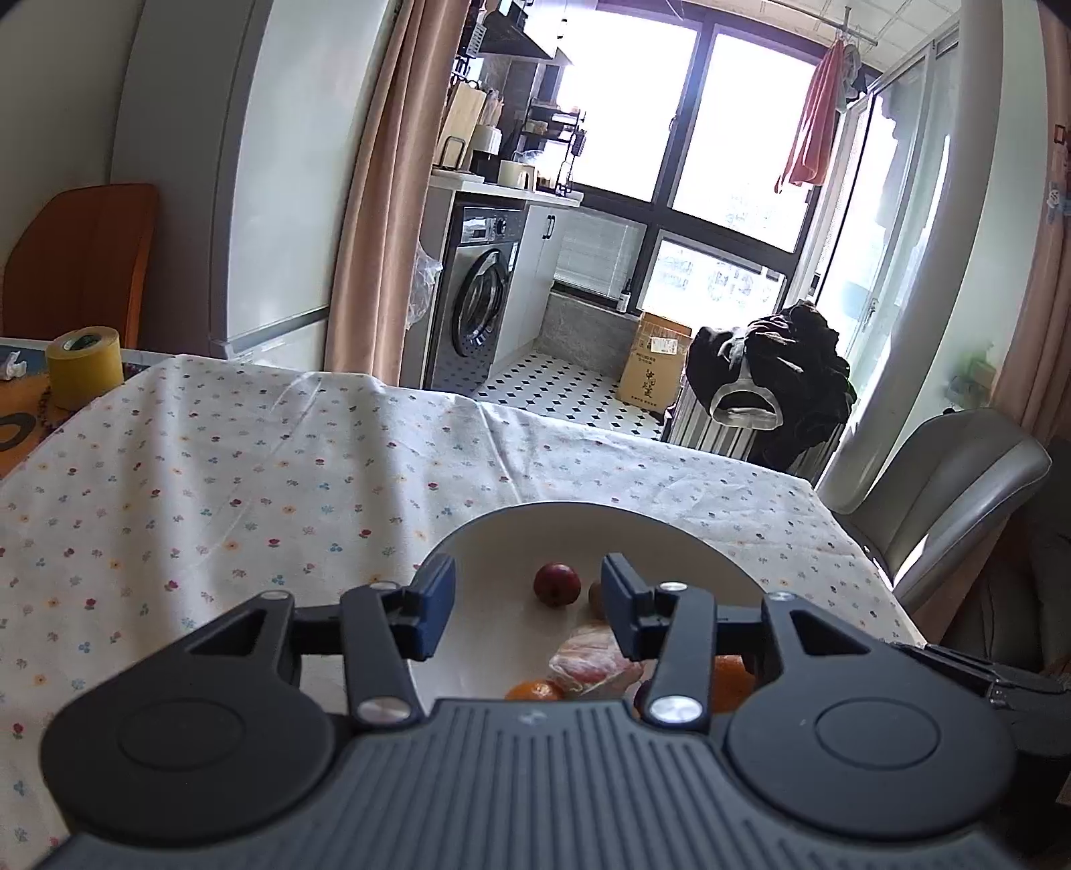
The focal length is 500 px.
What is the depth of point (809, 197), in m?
2.02
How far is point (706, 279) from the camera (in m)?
2.54
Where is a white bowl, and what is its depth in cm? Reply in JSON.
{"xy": [500, 638], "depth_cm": 23.7}
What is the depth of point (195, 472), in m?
0.28
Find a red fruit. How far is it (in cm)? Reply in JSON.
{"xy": [555, 587], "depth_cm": 26.3}
